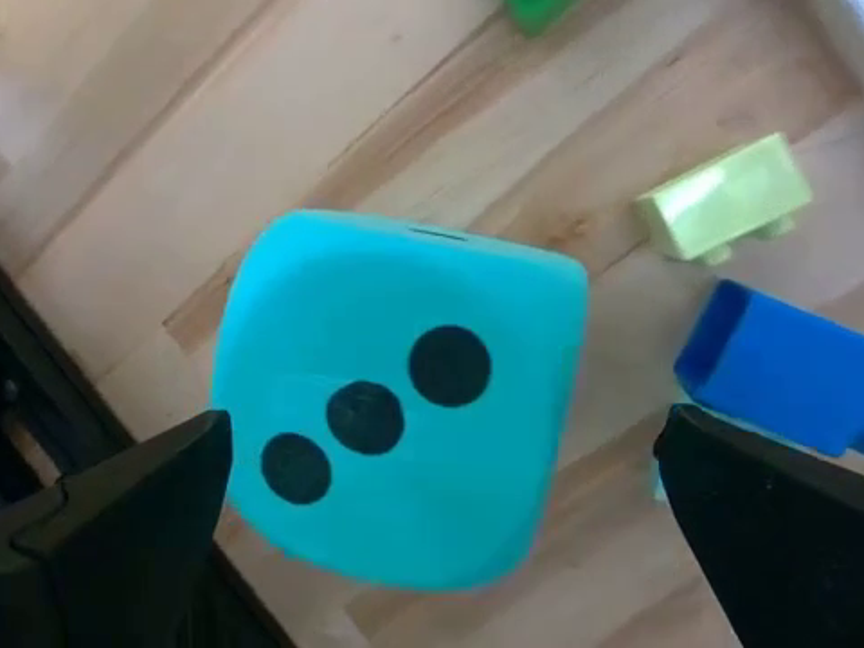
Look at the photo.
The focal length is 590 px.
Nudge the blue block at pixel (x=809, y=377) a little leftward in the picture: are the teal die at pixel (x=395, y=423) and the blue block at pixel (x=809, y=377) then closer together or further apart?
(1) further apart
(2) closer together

2

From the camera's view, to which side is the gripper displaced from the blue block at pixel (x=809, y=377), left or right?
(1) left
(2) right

1

